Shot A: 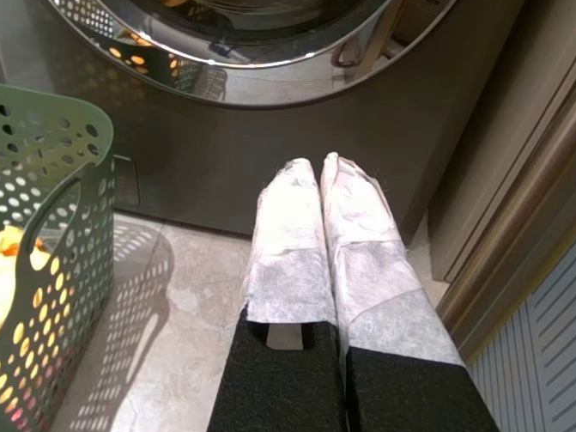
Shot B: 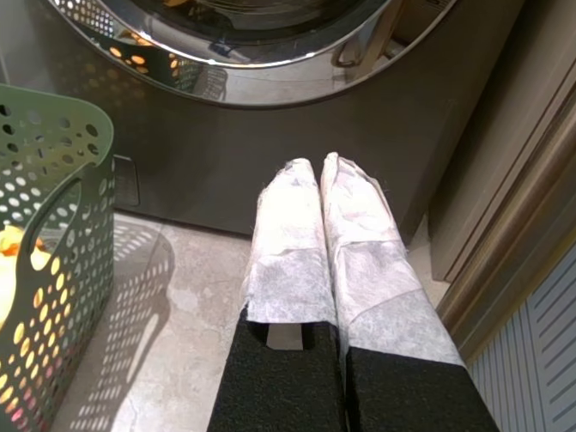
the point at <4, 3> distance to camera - 670 mm
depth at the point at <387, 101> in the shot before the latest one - 684 mm
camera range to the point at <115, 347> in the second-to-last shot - 776 mm
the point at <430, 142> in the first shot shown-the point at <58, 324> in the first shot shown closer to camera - the point at <58, 324> in the first shot shown
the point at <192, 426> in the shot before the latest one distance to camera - 725 mm
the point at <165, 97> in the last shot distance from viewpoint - 722 mm
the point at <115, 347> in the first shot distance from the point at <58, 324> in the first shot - 180 mm
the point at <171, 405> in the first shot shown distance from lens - 737 mm
